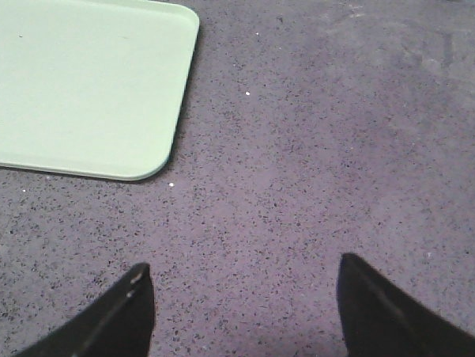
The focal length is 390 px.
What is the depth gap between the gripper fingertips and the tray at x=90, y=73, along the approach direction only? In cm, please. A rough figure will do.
About 33 cm
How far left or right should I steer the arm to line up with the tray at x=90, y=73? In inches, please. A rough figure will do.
Left: 7 in
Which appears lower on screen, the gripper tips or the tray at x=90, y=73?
The gripper tips
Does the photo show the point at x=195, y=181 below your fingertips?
No
